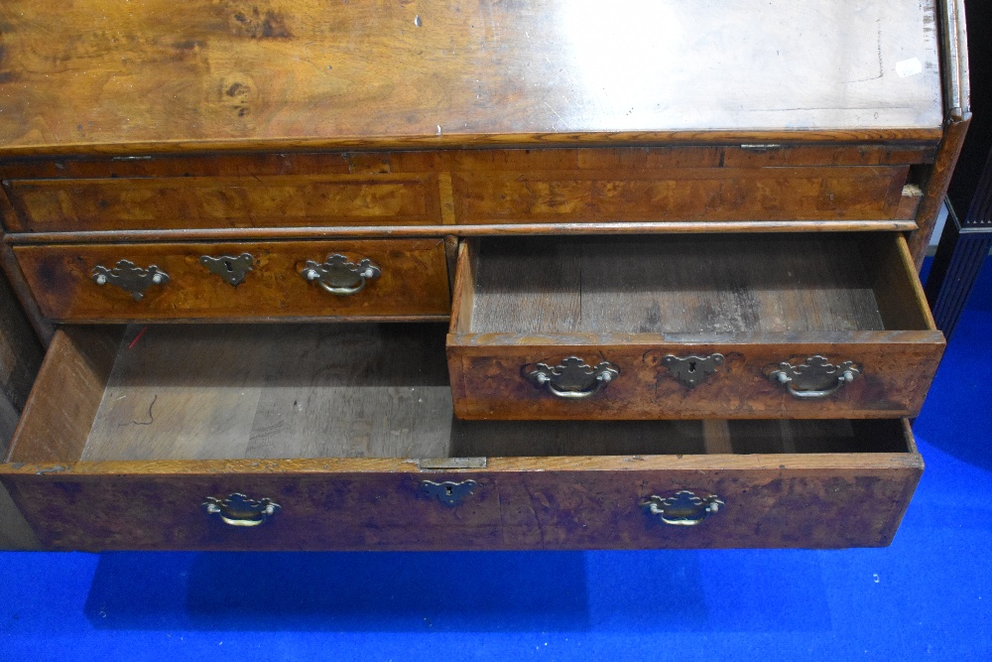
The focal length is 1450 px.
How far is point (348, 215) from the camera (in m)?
1.358
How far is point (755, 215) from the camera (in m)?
1.343
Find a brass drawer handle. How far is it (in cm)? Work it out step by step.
Location: (814, 377)
Endpoints: (770, 379), (860, 373)
Apparent size = √((860 − 770)² + (379 − 373)²) = 90 px
Real size ≈ 8.1 cm
Distance = focal length × real size ÷ apparent size = 1450 × 8.1 ÷ 90 = 130.5 cm
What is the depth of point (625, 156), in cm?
130.2
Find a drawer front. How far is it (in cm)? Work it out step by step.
Location: (694, 379)
Endpoints: (452, 379), (932, 375)
Apparent size = √((932 − 452)² + (379 − 375)²) = 480 px
Real size ≈ 43.4 cm
Distance = focal length × real size ÷ apparent size = 1450 × 43.4 ÷ 480 = 131.1 cm
